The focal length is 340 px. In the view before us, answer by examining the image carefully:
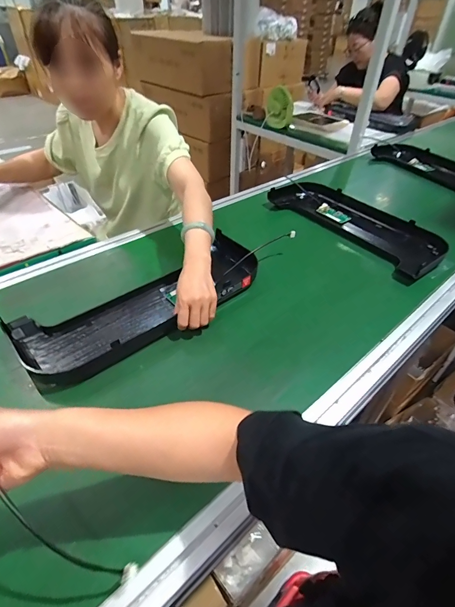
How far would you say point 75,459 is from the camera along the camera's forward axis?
0.31m

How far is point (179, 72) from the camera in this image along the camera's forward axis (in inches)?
76.71

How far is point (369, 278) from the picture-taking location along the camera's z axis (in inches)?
33.19

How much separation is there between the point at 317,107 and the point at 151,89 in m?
1.03

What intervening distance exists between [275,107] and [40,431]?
1767mm

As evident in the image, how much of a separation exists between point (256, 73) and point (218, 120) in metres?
0.43

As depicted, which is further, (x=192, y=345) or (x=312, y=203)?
(x=312, y=203)

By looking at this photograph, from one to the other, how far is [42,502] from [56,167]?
991 mm

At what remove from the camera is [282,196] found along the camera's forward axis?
1077 millimetres

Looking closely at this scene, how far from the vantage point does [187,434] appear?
1.065ft

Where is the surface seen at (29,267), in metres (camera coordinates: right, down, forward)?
(-0.450, -0.081, 0.778)

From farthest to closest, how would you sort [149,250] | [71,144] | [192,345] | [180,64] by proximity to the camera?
[180,64], [71,144], [149,250], [192,345]

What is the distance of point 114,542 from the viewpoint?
37.9 cm

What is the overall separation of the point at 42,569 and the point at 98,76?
2.891 ft

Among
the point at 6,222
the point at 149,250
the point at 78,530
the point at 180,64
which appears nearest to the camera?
the point at 78,530

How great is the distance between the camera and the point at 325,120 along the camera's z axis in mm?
1901

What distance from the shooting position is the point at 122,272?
75.3cm

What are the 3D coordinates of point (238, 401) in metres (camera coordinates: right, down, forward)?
(0.020, 0.180, 0.617)

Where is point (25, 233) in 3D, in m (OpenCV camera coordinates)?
(-0.513, -0.177, 0.868)

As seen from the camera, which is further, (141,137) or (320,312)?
(320,312)

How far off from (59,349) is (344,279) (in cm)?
70.6

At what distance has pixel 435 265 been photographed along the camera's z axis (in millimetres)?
820

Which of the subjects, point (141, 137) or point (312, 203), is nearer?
point (141, 137)
